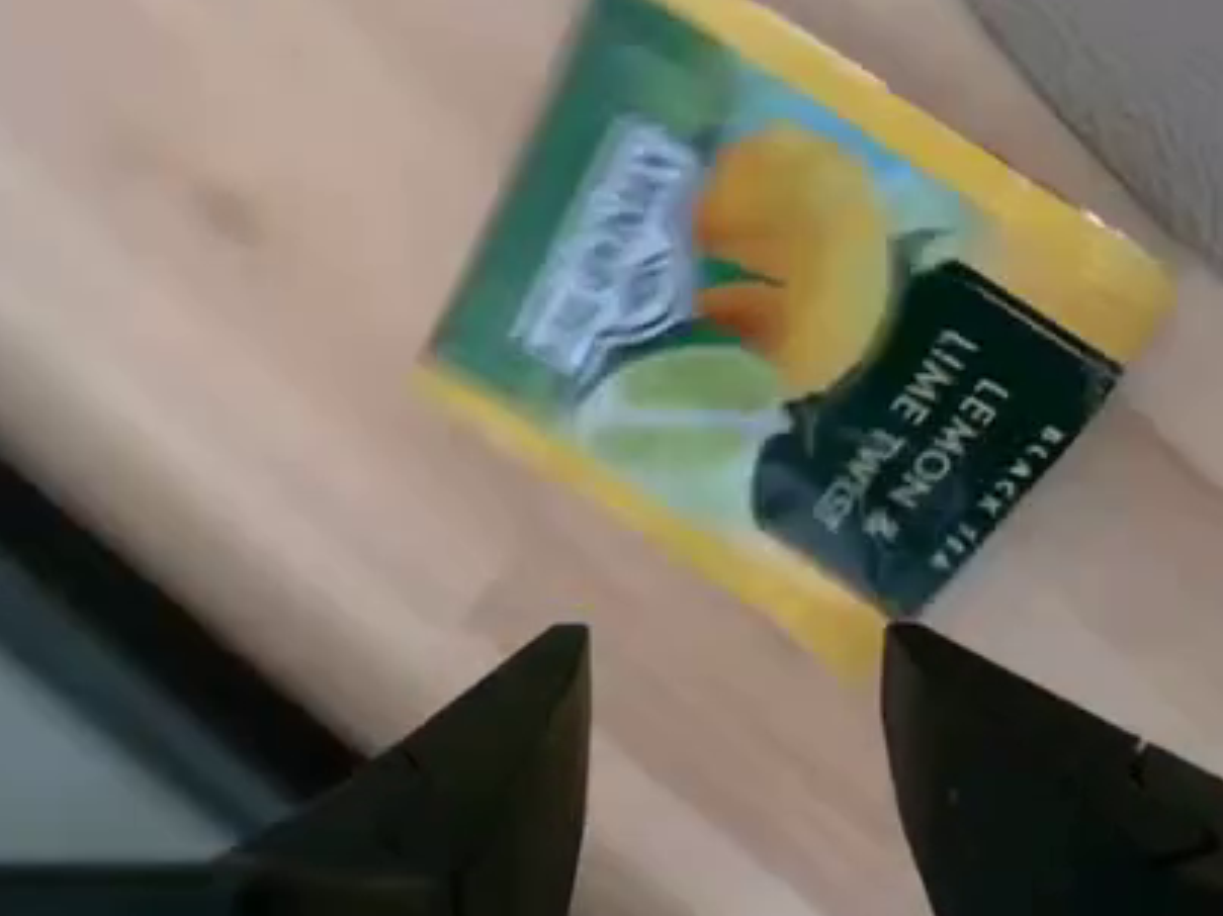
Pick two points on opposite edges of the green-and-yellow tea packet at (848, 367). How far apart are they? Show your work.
Actual size ~ 7.5 cm
Opposite edges: (520, 160), (1034, 484)
Size in the image = sqrt((1034 - 520)**2 + (484 - 160)**2) = 608 px
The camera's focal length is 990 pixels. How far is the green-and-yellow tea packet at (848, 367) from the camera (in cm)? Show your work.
Distance from the camera = focal length * actual size / size in the image = 990 * 7.5 / 608 = 12.2 cm
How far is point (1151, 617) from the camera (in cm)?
12.9
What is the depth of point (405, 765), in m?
0.072
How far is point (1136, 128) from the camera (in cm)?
10.5
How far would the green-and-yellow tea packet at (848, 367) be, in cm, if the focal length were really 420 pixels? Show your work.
Distance from the camera = focal length * actual size / size in the image = 420 * 7.5 / 608 = 5.2 cm
